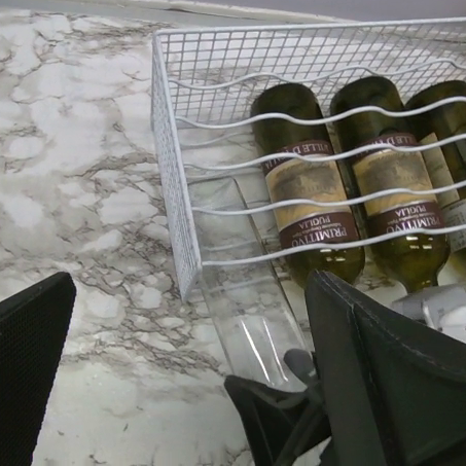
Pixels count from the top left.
(1) Would a small pan to the right move the dark Primitivo bottle seen at (311, 224) closer to the edge of the picture?
a) yes
b) no
Solution: b)
(2) If the gripper moved left, as seen from its wrist camera, would that carry it toward the dark Primitivo bottle seen at (311, 224)?
a) no
b) yes
Solution: a)
